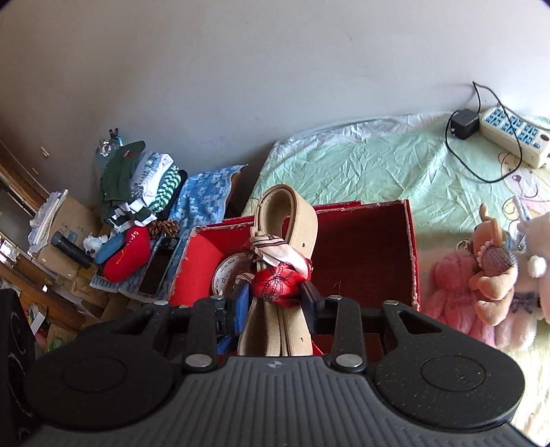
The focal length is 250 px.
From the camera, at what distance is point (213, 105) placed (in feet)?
2.067

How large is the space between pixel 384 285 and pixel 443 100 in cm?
43.3

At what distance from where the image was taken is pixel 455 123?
1.273 feet

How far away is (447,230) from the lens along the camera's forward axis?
32.0 centimetres

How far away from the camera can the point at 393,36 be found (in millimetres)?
364

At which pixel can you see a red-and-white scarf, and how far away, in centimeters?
[278, 279], 12.5 centimeters

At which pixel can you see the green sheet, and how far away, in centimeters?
[361, 162], 48.5 centimeters

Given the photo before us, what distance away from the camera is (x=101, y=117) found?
74.8cm

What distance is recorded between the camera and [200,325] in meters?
0.071

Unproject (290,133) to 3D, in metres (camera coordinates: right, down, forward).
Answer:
(0.039, -0.235, 0.646)

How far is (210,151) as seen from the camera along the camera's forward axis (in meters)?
0.783

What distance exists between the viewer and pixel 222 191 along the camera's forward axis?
2.133ft

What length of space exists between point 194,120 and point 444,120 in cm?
66.4

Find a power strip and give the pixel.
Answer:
(516, 138)

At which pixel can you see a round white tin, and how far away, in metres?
(225, 275), 0.385 metres

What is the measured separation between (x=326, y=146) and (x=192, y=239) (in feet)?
1.200

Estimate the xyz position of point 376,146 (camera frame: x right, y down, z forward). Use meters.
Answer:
(0.212, -0.160, 0.493)

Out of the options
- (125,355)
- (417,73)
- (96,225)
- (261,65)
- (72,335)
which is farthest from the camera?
(72,335)

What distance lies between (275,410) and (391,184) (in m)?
0.442

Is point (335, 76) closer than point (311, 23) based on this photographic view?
No

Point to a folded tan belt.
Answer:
(285, 210)

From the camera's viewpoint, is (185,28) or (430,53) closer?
(430,53)
